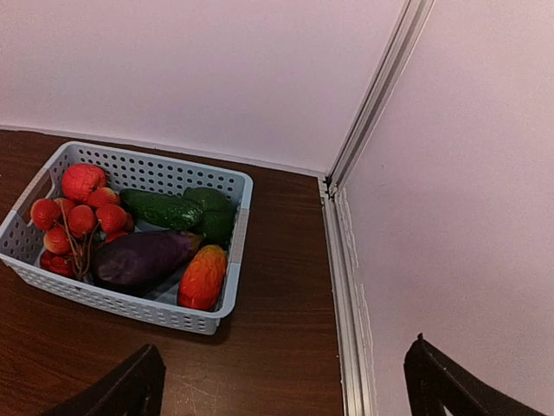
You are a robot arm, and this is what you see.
Where is the basket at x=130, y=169 left-right relative to the gripper fingers, and how far?
(a) 222 mm left
(b) 222 mm right
(a) 222 mm left
What forward advance puts the fingertips level with the purple eggplant?
(a) 171 mm
(b) 103 mm
(c) 62 mm
(a) 171 mm
How long is a straight line from the fingertips to the green cucumber at x=166, y=211?
(a) 624 mm
(b) 138 mm
(c) 65 mm
(d) 294 mm
(d) 294 mm
